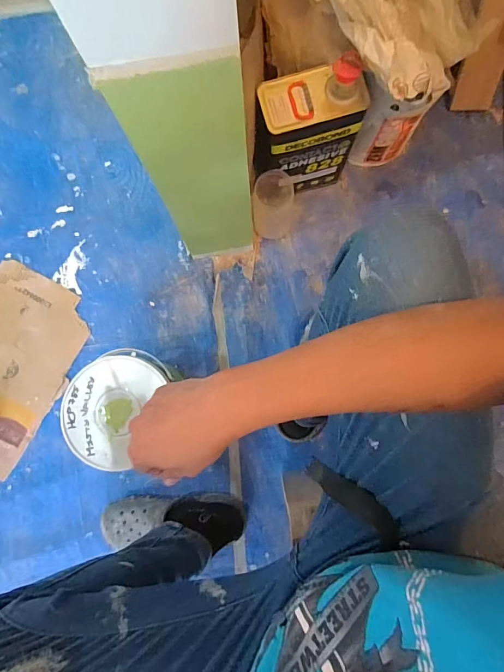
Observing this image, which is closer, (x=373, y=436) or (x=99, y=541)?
(x=373, y=436)

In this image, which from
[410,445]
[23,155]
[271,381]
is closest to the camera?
[271,381]

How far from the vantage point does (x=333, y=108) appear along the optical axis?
61.4cm

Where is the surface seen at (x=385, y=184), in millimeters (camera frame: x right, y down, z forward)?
(286, -326, 845)

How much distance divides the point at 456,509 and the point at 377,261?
251mm

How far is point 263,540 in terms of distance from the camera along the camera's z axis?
0.78 m

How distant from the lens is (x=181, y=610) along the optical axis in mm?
424

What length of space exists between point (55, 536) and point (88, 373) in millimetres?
412

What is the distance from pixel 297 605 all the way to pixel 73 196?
2.853ft

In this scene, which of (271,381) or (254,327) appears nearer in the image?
(271,381)

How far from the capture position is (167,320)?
83.2cm

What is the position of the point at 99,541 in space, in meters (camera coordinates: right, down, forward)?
(-0.305, 0.411, 0.788)

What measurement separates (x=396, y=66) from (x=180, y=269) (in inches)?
20.25

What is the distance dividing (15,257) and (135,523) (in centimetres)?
60.7

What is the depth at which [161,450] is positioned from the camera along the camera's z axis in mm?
348

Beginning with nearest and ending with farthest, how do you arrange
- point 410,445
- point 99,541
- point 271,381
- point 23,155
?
point 271,381, point 410,445, point 99,541, point 23,155

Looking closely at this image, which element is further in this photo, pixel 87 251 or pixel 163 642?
pixel 87 251

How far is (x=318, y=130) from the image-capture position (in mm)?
636

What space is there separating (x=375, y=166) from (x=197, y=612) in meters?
0.84

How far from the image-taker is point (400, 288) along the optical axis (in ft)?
1.13

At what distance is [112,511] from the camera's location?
757mm

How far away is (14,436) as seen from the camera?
0.82 m

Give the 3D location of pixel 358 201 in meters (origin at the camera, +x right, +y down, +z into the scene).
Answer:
(0.227, -0.287, 0.839)
